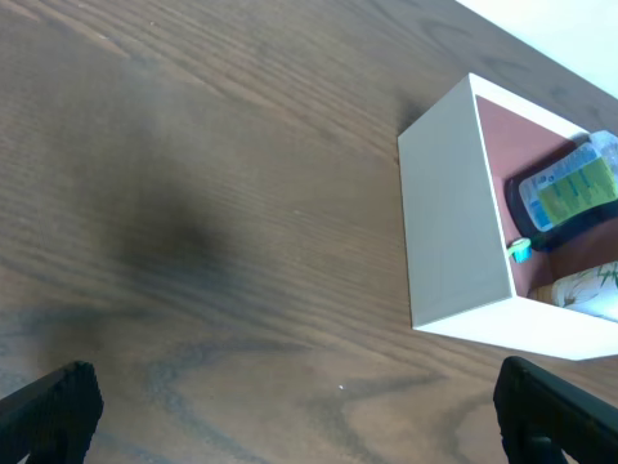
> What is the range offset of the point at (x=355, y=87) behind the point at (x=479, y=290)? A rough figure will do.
by 0.14 metres
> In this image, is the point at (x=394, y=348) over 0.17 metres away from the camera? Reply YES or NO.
YES.
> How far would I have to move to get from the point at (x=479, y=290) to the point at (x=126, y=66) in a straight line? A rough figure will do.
About 0.29 metres, straight-line.
